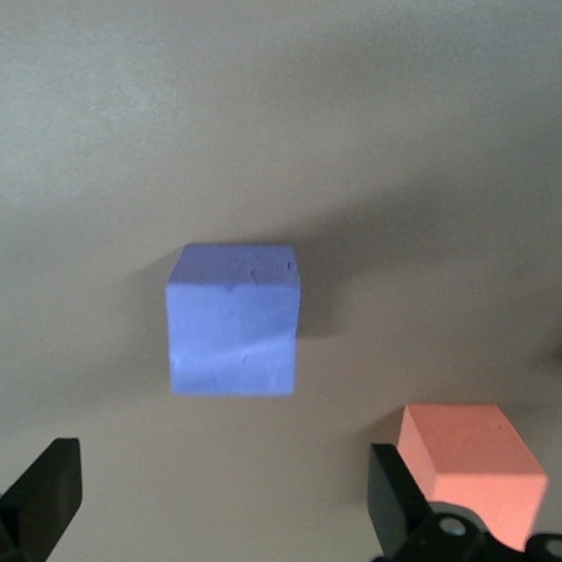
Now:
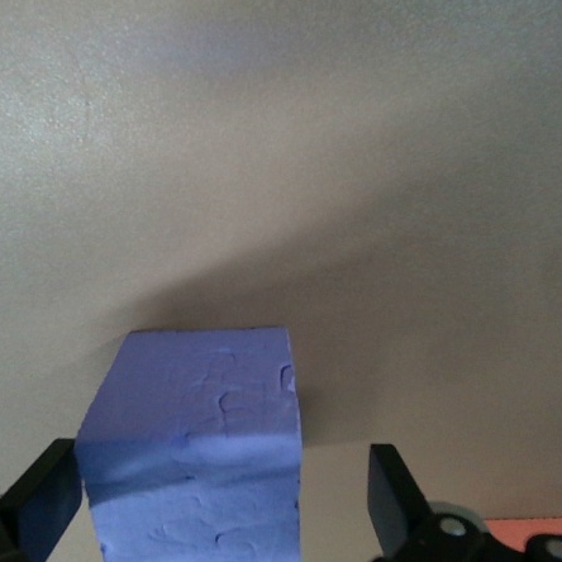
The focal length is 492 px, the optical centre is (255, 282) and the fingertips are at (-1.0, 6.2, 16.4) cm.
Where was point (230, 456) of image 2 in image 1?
[257, 298]
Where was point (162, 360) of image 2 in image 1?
[212, 256]
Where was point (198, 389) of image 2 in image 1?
[237, 267]
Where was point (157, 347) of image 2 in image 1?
[207, 251]
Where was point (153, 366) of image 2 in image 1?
[207, 258]
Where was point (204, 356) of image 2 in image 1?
[238, 255]
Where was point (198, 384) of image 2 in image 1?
[236, 266]
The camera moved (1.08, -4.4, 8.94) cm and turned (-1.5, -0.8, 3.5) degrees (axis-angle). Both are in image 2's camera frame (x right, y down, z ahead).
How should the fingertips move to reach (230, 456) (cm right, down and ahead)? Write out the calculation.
In image 1: (257, 298)
Lens distortion: small
Corrected for the turn = (257, 298) rotated by (1.5, 0.8, -3.5) degrees = (264, 285)
Parallax in y = 285 - 456 = -171 px
Pixels from centre = 285 - 282 = 3 px
Depth = (focal length * move down - pixels from centre * move ahead) / parallax = (492 * (-4.4) - 3 * 8.94) / (-171) = (-2164.8 - 26.82) / (-171) = -2191.62 / (-171) = 12.8 cm
Right of the camera = (x - centre x) * depth / focal length = (230 - 255) * 12.8 / 492 = -0.7 cm
Down from the camera = (y - centre y) * depth / focal length = (456 - 282) * 12.8 / 492 = 4.5 cm
From the fingertips = (right, down, depth) - fingertips = (-0.7, 4.5, 12.8) - (-1.0, 6.2, 16.4) = (0.3, -1.7, -3.6) cm
Would closing now pinch that exact spot? no
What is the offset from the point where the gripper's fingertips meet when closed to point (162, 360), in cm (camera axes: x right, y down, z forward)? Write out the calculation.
In image 1: (212, 256)
Lens distortion: small
Corrected for the turn = (212, 256) rotated by (1.5, 0.8, -3.5) degrees = (217, 246)
Parallax in y = 246 - 360 = -114 px
Pixels from centre = 246 - 282 = -36 px
Depth = (focal length * move down - pixels from centre * move ahead) / parallax = (492 * (-4.4) - (-36) * 8.94) / (-114) = (-2164.8 - (-321.84)) / (-114) = -1842.96 / (-114) = 16.2 cm
Right of the camera = (x - centre x) * depth / focal length = (162 - 255) * 16.2 / 492 = -3.1 cm
Down from the camera = (y - centre y) * depth / focal length = (360 - 282) * 16.2 / 492 = 2.6 cm
From the fingertips = (right, down, depth) - fingertips = (-3.1, 2.6, 16.2) - (-1.0, 6.2, 16.4) = (-2.1, -3.6, -0.2) cm
Would closing now pinch that exact spot? no
